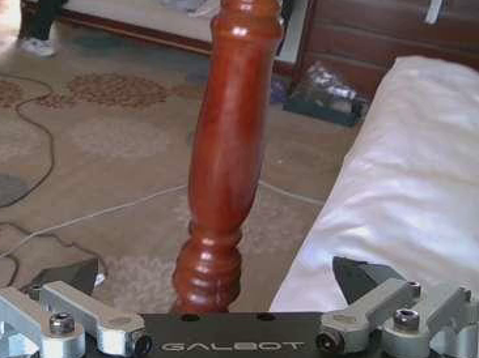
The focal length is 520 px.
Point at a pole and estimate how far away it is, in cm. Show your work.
Pixel: (238, 92)
Endpoints: (209, 67), (270, 76)
Apparent size = √((270 - 209)² + (76 - 67)²) = 62 px
Physical size ≈ 7.5 cm
Depth = focal length · physical size / apparent size = 520 · 7.5 / 62 = 62.9 cm
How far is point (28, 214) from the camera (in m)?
1.674
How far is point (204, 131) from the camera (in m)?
0.659
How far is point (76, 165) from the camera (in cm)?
203.3
